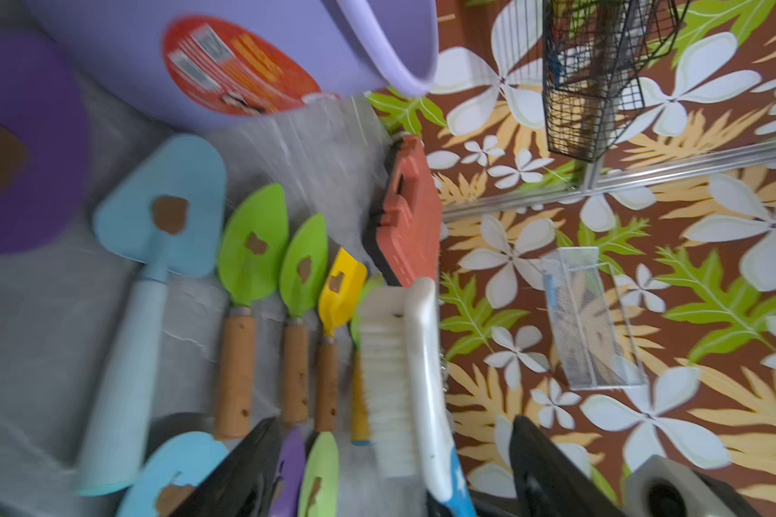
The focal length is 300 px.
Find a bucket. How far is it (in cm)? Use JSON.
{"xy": [208, 64], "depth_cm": 15.1}
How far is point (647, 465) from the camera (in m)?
0.156
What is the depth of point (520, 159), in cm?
71.5
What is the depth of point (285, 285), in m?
0.295
